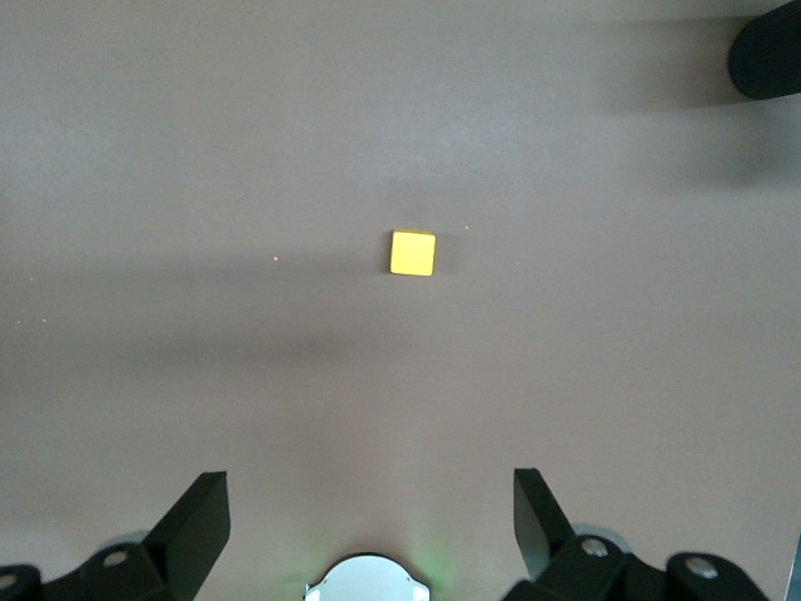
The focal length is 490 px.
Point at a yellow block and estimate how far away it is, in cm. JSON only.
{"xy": [411, 252], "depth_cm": 58.1}
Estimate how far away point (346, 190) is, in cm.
60.3
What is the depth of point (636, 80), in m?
0.583
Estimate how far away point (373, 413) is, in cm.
67.7
